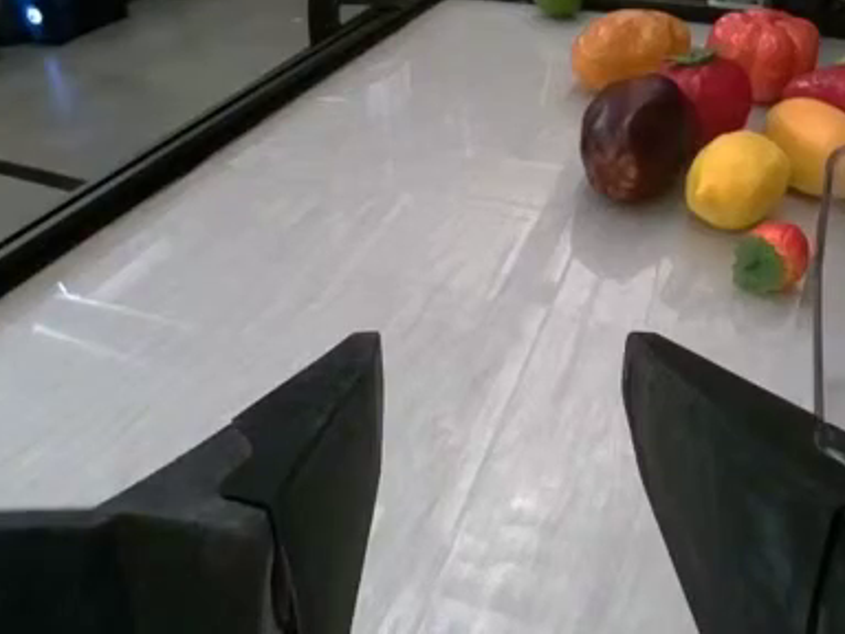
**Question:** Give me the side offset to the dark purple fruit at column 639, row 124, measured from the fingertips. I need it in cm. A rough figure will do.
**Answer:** right 10

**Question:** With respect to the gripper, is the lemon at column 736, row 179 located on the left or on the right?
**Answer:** right

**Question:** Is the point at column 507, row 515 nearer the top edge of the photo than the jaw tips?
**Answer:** no

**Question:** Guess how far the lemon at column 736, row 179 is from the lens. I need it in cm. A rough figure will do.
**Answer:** 38

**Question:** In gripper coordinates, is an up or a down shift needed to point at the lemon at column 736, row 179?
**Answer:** down

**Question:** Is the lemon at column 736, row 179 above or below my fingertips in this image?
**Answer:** above

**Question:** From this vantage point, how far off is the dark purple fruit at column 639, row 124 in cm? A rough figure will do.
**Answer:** 40

